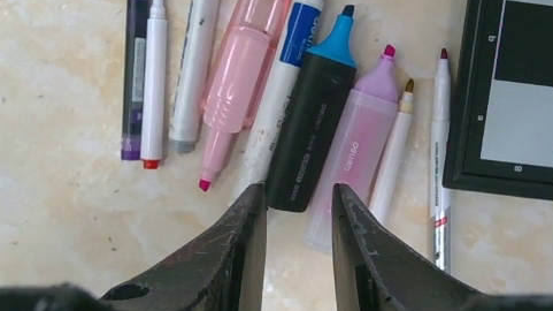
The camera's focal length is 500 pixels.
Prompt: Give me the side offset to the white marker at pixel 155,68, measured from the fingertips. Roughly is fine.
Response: Left: 70 millimeters

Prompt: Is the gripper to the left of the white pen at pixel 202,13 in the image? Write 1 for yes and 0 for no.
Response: 0

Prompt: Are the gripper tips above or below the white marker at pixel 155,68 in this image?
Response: Below

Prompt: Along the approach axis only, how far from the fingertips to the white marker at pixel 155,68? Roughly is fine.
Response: 92 millimeters

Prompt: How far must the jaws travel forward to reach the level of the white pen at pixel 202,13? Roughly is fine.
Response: 108 millimeters

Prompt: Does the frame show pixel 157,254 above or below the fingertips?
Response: Below

